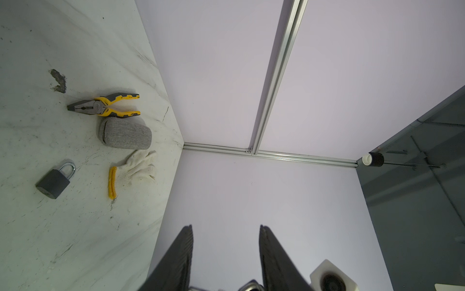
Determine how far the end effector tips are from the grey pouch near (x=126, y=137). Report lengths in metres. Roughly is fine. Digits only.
0.34
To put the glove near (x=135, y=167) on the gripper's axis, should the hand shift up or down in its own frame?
down
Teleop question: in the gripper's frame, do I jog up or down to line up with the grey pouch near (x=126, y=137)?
down
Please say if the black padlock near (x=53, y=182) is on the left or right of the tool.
left
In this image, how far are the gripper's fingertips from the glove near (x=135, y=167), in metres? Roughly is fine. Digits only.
0.43
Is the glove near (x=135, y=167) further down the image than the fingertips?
no
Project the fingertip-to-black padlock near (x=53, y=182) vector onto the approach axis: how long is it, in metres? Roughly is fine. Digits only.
0.13
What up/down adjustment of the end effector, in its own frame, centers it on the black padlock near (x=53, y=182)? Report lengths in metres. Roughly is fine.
0.07 down
